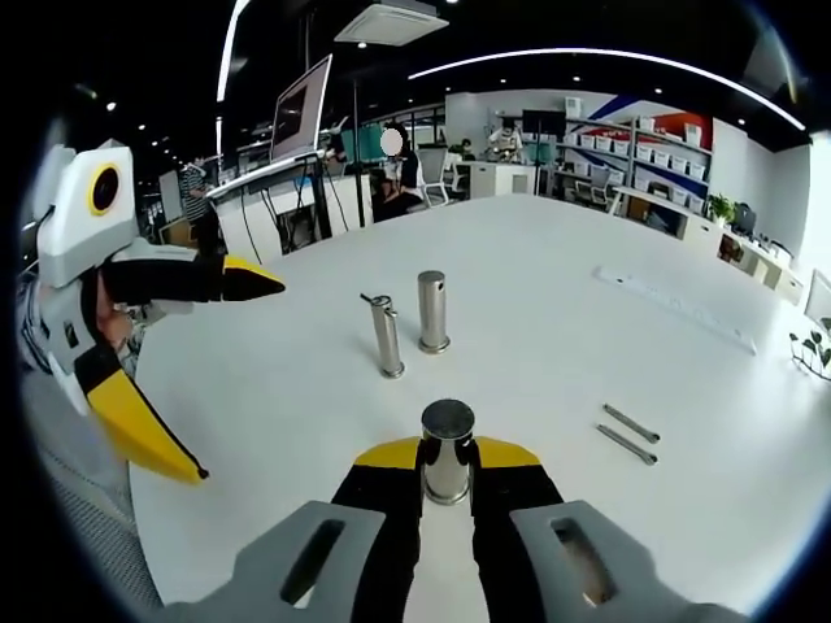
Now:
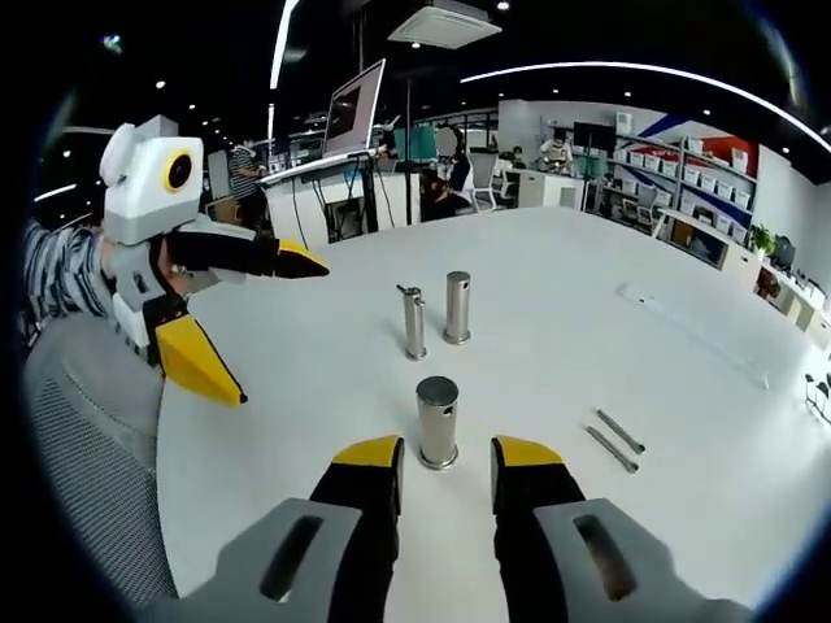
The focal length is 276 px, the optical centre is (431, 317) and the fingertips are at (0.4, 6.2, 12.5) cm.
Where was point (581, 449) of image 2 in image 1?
[595, 451]
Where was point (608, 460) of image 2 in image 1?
[624, 456]
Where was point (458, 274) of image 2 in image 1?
[432, 274]
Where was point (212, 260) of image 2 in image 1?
[152, 291]
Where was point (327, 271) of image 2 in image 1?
[283, 287]
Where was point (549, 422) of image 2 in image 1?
[556, 425]
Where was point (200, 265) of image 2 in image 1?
[141, 299]
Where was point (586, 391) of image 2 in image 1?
[586, 386]
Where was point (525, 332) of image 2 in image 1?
[508, 330]
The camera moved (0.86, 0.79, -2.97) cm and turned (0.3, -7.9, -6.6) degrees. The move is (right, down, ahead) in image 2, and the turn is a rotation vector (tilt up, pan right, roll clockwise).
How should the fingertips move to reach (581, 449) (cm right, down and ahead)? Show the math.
Same point in image 1: (595, 451)
Lens distortion: too large to triangulate
Estimated depth: about 15.1 cm
Right of the camera: about 10.1 cm
Down from the camera: about 8.9 cm
From the fingertips = (right, down, depth) - fingertips = (10.1, 8.9, 15.1) - (0.4, 6.2, 12.5) = (9.7, 2.7, 2.6) cm
Between the fingers? no
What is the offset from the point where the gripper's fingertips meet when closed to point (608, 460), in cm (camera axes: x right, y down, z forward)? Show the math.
Same point in image 1: (624, 456)
Lens distortion: too large to triangulate
Estimated depth: about 14.0 cm
Right of the camera: about 12.0 cm
Down from the camera: about 9.7 cm
From the fingertips = (right, down, depth) - fingertips = (12.0, 9.7, 14.0) - (0.4, 6.2, 12.5) = (11.6, 3.5, 1.5) cm
Between the fingers? no
